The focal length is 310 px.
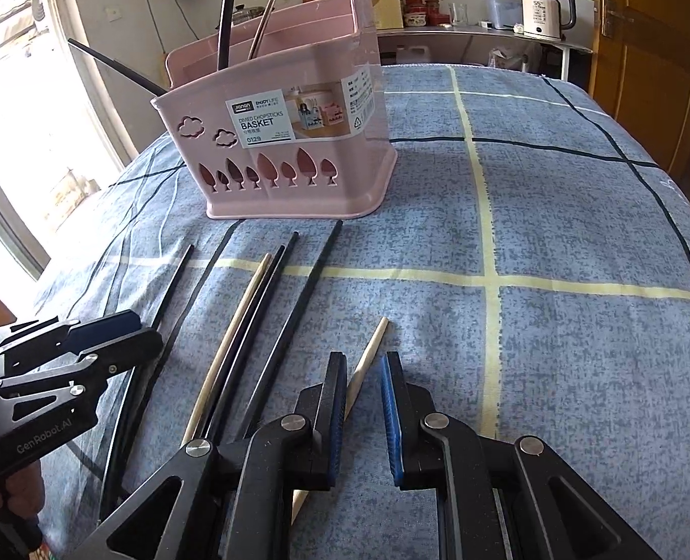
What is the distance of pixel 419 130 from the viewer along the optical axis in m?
0.254

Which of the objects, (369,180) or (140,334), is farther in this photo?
(369,180)

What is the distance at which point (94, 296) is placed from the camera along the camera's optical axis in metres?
0.207

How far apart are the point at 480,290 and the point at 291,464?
11.3cm

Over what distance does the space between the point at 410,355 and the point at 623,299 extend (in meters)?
0.118

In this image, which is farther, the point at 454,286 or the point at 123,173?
the point at 123,173

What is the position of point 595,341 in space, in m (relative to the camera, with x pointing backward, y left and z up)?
(-0.104, -0.113, -0.028)

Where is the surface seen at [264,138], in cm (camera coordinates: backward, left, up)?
(-16.5, 4.8, 8.4)

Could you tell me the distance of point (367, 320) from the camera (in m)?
0.141

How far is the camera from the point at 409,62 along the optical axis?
1.131 meters

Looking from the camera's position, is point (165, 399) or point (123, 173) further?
point (123, 173)

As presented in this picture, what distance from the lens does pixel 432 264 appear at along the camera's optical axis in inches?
6.02

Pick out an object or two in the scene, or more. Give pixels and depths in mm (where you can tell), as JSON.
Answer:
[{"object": "white kettle", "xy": [544, 8]}, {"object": "blue checked cloth", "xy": [589, 249], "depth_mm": 134}, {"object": "pink chopstick basket", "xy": [283, 149], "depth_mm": 169}, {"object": "wooden door", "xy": [655, 48]}]

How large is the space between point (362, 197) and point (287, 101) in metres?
0.075

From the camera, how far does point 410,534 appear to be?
0.080m

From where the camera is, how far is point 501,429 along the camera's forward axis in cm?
9.6

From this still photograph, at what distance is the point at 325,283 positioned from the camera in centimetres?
16.1

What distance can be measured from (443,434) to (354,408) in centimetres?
5.2
